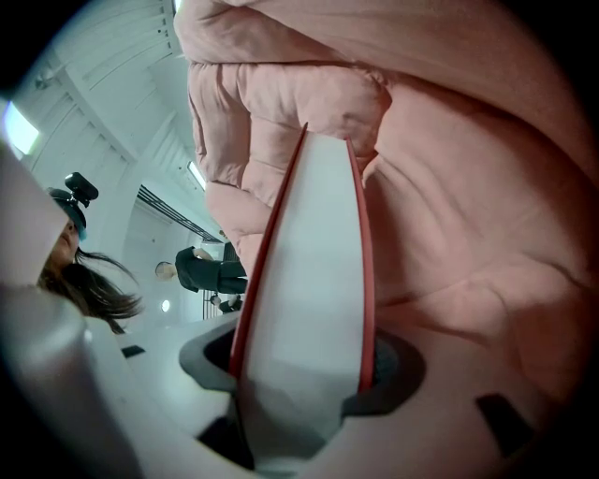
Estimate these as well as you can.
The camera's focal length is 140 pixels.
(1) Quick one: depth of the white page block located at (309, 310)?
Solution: 7.5 cm
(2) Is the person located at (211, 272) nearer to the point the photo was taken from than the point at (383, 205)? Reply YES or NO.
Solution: NO
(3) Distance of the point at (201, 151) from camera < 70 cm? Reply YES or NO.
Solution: YES
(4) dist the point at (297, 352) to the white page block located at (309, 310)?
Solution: 2.5 cm
